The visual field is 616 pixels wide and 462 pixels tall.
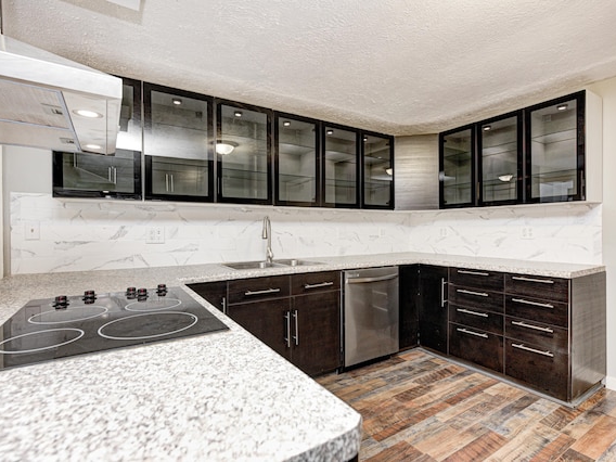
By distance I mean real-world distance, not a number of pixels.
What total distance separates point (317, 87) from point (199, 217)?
143 cm

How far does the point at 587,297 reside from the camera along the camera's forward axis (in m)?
2.36

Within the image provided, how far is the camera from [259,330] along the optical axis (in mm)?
2381

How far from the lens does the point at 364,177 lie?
10.9ft

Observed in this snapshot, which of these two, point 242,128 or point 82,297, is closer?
point 82,297

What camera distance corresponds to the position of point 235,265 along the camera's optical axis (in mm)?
2828

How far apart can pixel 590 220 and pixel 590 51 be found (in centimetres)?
128

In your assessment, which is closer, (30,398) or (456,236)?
(30,398)

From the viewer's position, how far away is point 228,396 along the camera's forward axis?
0.61 metres

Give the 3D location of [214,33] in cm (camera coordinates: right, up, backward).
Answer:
(-52, 109, -182)

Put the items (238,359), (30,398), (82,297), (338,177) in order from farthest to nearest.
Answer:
1. (338,177)
2. (82,297)
3. (238,359)
4. (30,398)

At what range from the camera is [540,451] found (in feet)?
5.88

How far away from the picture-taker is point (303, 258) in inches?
129

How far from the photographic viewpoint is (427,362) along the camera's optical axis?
117 inches

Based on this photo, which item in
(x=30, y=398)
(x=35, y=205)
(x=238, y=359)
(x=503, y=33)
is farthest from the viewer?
(x=35, y=205)

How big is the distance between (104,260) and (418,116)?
9.86 feet

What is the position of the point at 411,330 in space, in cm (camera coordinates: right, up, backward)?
(101, -97, -320)

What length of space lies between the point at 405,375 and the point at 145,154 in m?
2.63

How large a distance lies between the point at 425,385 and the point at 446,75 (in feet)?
7.61

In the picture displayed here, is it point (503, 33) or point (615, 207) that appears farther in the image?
point (615, 207)

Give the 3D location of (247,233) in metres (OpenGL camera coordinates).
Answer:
(-0.55, -0.02, -3.01)

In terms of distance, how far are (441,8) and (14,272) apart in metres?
3.03

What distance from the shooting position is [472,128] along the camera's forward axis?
3.13 m
